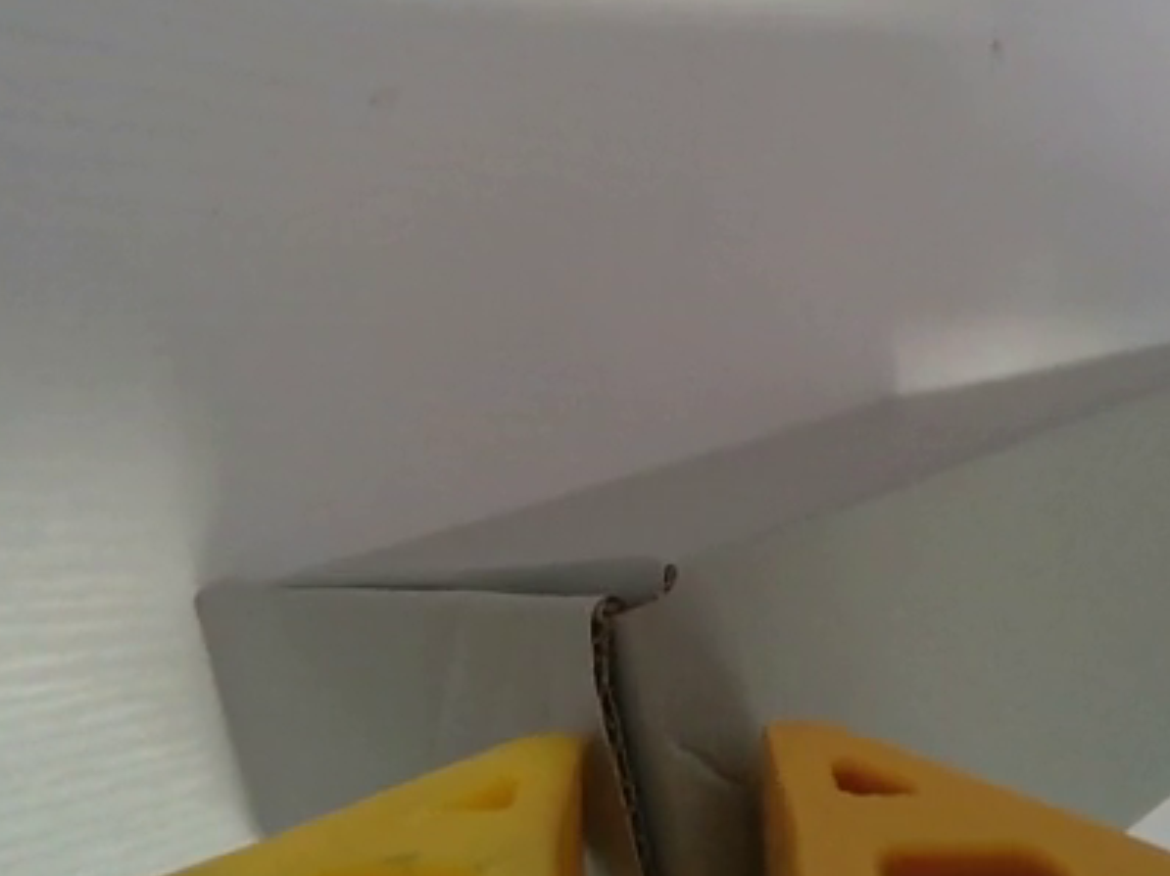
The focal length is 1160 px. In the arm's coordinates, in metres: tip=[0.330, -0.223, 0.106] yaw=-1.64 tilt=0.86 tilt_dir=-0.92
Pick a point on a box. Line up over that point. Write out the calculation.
Box: at (1042, 571)
Spot straight below the gripper: (672, 789)
Gap right in the image ≈ 0.054 m
Gap up in the image ≈ 0.014 m
Image right, in the arm's axes = (cos(yaw), sin(yaw)) = (cos(-1.64), sin(-1.64)) = (-0.069, -0.998)
Image up, in the arm's axes = (-sin(yaw), cos(yaw)) = (0.998, -0.069)
Move = gap right · image right + gap up · image up = 0.054 · (-0.069, -0.998) + 0.014 · (0.998, -0.069) = (0.010, -0.055) m
New position = tip + move = (0.330, -0.223) + (0.010, -0.055) = (0.340, -0.278) m
Length of the move = √(0.010² + (-0.055)²) = 0.056 m
Lined up before moving (within 0.02 m)? 0.056 ≥ 0.02, so no
